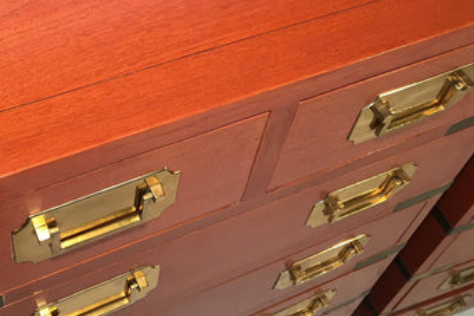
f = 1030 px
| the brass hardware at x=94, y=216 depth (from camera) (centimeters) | 76.3 |
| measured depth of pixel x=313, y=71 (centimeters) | 74.0 |
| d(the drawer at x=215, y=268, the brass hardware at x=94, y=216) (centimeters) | 20.5 |
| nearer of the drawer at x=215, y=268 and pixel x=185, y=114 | pixel x=185, y=114 |
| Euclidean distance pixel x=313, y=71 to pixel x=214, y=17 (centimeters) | 8.5 |
